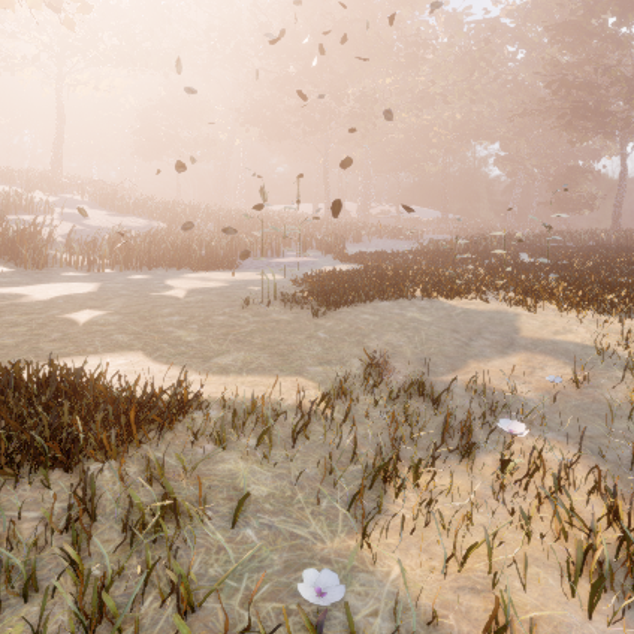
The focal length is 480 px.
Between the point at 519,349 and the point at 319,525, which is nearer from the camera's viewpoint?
the point at 319,525

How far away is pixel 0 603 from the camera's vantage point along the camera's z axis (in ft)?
9.04

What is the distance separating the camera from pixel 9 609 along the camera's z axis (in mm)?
2955

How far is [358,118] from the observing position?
45849mm

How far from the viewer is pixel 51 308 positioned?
11.2 m

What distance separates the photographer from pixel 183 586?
288 cm

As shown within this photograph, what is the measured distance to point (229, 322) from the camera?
9916mm

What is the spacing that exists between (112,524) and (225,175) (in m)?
56.9

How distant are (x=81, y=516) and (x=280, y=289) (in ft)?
34.8

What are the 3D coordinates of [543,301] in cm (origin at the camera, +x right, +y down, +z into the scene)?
(525, -42, 1097)

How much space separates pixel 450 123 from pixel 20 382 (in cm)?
6572

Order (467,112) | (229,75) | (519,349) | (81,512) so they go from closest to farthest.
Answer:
(81,512), (519,349), (229,75), (467,112)

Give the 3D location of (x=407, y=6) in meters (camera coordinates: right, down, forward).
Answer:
(10.76, -36.92, 52.00)

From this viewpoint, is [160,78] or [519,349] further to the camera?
[160,78]

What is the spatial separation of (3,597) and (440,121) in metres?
72.2

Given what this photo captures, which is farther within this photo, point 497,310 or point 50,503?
point 497,310

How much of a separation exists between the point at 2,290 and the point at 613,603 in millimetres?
14909

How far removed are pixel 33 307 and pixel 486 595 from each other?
37.0 feet

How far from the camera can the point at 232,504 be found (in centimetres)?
400

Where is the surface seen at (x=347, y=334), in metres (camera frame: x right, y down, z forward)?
(0.61, 0.27, 9.40)

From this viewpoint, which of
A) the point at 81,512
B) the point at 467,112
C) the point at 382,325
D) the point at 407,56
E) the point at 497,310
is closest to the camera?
the point at 81,512

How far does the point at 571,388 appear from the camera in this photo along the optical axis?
295 inches

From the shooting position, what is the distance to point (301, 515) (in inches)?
157
